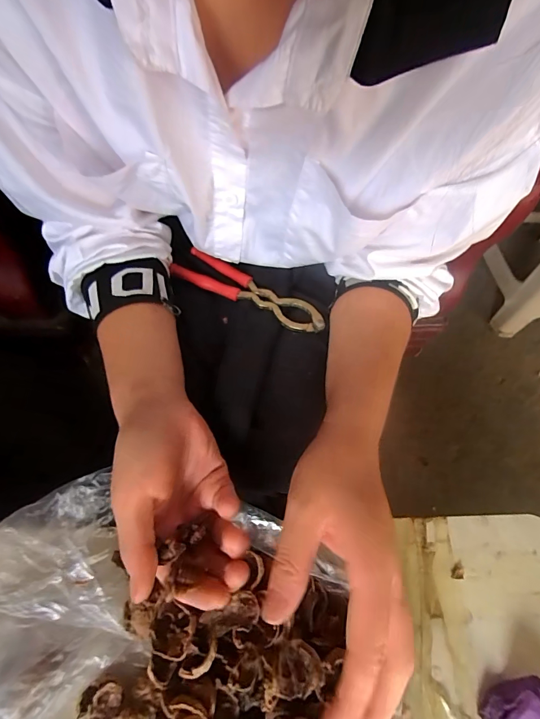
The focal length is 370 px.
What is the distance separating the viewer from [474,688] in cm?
28.0

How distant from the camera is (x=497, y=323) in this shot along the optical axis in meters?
1.014

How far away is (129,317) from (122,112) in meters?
0.144

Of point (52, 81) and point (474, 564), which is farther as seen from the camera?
point (474, 564)

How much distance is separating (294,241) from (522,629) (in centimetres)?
38.0

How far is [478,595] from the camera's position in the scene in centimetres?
31.1

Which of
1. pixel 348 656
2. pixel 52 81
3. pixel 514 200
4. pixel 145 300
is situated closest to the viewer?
pixel 348 656

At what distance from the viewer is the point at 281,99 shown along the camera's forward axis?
0.690 ft

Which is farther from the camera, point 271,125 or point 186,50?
point 271,125

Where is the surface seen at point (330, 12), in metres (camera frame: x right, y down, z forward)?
(0.028, -0.161, 0.172)

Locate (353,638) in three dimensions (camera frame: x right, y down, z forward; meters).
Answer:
(0.041, 0.137, 0.182)

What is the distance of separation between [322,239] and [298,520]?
221mm

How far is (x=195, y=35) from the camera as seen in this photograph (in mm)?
190

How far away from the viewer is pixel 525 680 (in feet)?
0.882

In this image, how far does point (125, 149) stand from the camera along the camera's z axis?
24.7 cm

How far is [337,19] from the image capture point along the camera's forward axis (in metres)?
0.172

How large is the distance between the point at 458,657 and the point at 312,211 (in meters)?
0.369

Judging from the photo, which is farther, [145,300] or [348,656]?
[145,300]

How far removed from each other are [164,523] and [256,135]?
272 millimetres

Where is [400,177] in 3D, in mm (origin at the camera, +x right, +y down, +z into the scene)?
(90, -126, 257)

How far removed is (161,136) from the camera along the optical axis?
23.9 centimetres

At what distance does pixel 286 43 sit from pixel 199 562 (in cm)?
29.2

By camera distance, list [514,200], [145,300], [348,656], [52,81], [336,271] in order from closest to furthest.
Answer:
[348,656], [52,81], [514,200], [145,300], [336,271]
